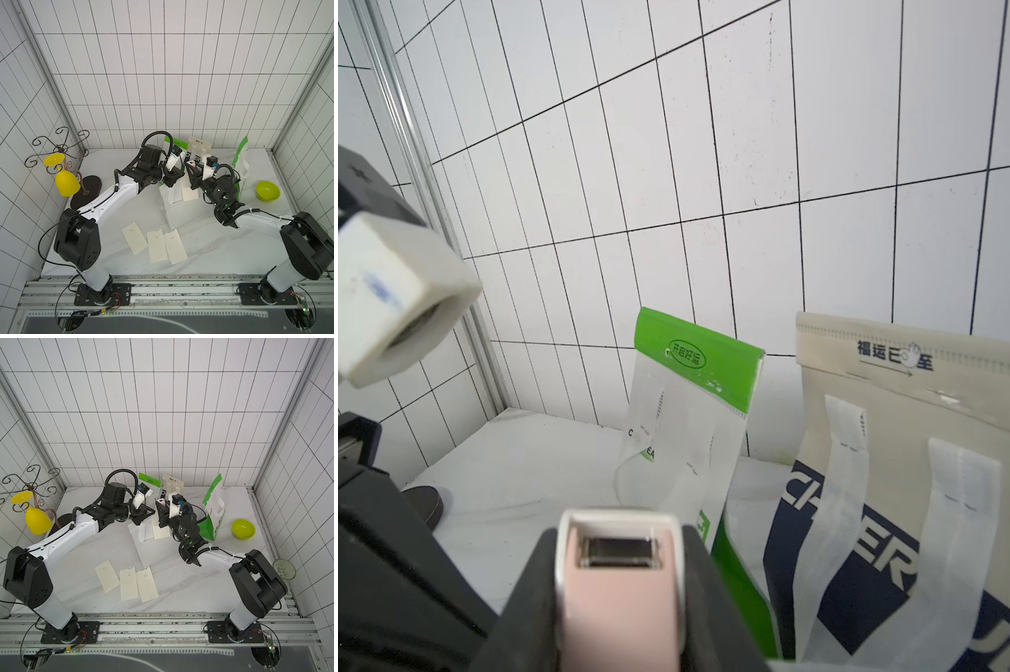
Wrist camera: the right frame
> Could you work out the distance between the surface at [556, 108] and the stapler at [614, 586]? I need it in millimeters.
They're about 523 millimeters apart.
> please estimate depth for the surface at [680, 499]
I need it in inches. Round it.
Close to 9 inches.
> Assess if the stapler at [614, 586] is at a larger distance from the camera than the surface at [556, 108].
No.
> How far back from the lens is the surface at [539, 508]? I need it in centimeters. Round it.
Roughly 48 centimeters from the viewpoint.
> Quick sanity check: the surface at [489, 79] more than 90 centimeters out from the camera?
No.
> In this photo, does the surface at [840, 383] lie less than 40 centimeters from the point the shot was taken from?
Yes.
